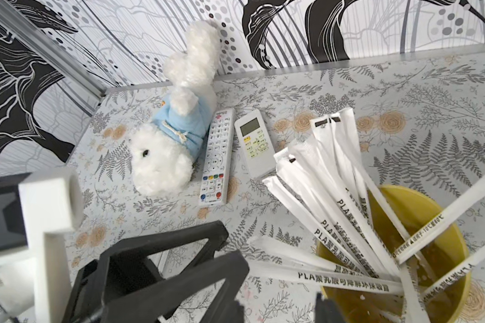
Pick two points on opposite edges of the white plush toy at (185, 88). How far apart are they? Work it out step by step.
Real size ≈ 30.2 cm
Endpoints: (147, 195), (209, 24)
Size in pixels = √((209 - 147)² + (195 - 24)²) = 182 px
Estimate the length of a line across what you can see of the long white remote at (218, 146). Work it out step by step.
Real size ≈ 17.7 cm
Endpoints: (212, 206), (222, 109)
Size in pixels = √((222 - 212)² + (206 - 109)²) = 98 px
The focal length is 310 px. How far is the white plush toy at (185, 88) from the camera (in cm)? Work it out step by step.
Depth = focal length · real size / size in pixels = 310 · 30.2 / 182 = 51.4 cm
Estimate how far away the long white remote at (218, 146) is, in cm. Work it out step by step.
Depth = focal length · real size / size in pixels = 310 · 17.7 / 98 = 56.0 cm
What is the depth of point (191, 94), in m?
0.49
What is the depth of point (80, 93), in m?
0.85
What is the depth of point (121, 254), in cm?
21.4
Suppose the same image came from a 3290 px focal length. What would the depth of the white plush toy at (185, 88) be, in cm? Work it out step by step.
Depth = focal length · real size / size in pixels = 3290 · 30.2 / 182 = 545.9 cm
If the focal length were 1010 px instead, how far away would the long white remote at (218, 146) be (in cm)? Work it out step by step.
Depth = focal length · real size / size in pixels = 1010 · 17.7 / 98 = 182.4 cm
